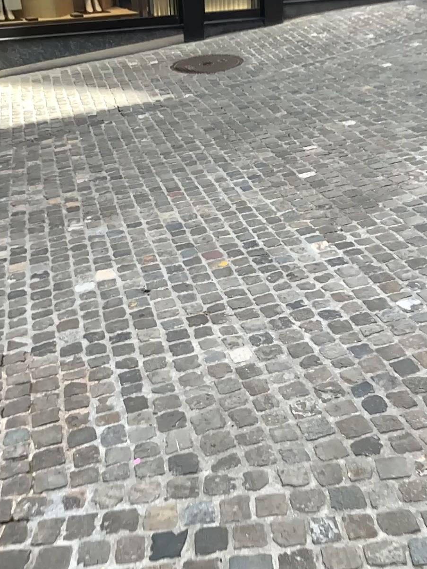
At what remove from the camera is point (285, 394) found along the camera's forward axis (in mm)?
2519

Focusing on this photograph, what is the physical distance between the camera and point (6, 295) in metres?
3.56

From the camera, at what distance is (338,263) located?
133 inches

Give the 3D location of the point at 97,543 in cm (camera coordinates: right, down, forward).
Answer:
(-31, 69, 202)

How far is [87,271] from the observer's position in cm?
369

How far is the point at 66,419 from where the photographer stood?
8.43ft

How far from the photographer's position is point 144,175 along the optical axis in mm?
4923

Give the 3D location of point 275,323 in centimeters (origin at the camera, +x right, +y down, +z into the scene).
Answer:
(24, 16, 296)

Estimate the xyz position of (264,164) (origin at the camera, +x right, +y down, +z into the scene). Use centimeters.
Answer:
(32, -75, 477)

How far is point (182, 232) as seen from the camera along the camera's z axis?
3972 mm

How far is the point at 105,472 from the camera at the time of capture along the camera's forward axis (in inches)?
90.2

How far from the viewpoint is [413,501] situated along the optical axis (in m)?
1.99

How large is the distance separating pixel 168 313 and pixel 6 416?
2.67 ft

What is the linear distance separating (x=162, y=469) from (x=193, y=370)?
0.53m

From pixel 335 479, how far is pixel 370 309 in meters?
1.00
